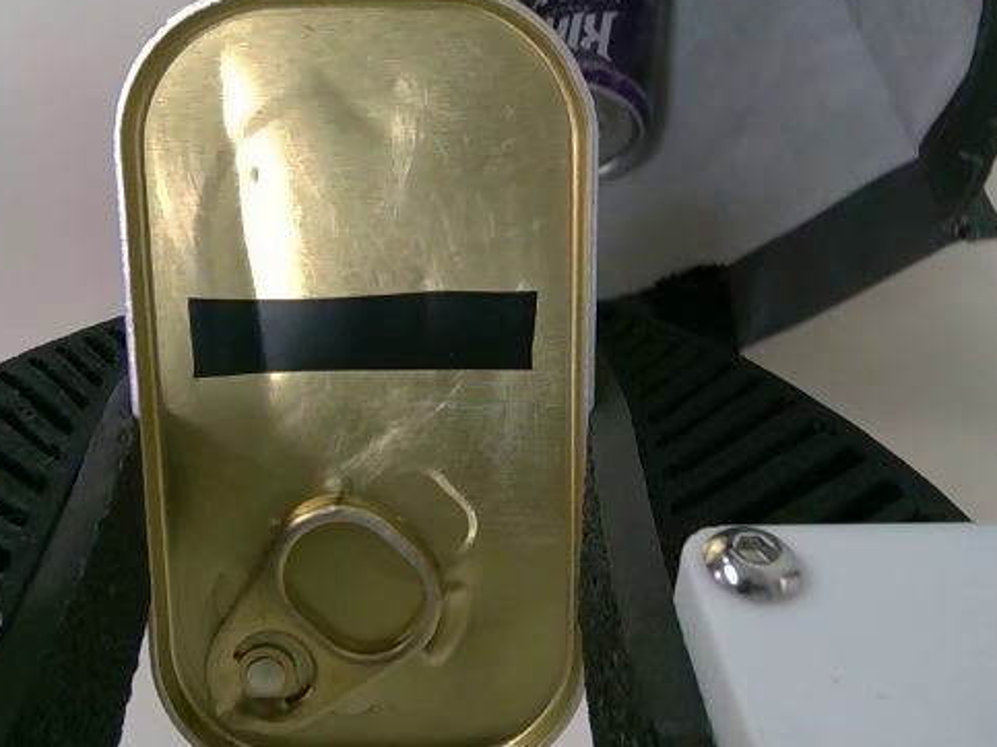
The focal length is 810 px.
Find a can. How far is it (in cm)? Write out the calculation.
Location: (362, 358)
Edges: (133, 375), (589, 375)
Apparent size = 589 - 133 = 456 px
Real size ≈ 5.2 cm
Distance = focal length · real size / apparent size = 810 · 5.2 / 456 = 9.2 cm
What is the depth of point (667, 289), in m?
0.287
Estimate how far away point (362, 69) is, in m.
0.089
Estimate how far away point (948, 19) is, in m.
0.213
